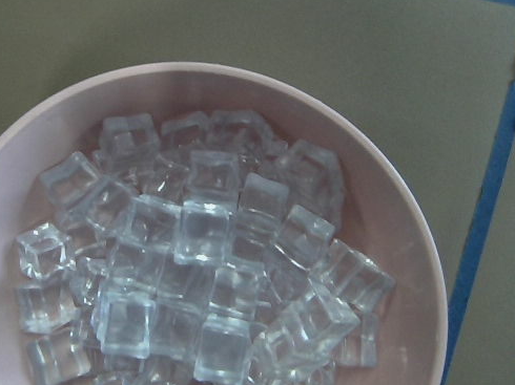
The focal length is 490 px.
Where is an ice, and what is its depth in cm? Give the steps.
Pixel: (45, 248)
Endpoints: (18, 262), (70, 239)
Size in the image = √((70 - 18)² + (262 - 239)²) = 57 px
True size ≈ 2.8 cm
Depth = focal length × true size / size in the image = 490 × 2.8 / 57 = 24.1 cm
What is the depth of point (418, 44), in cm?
27.2
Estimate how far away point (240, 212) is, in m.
0.227
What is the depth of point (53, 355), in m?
0.245
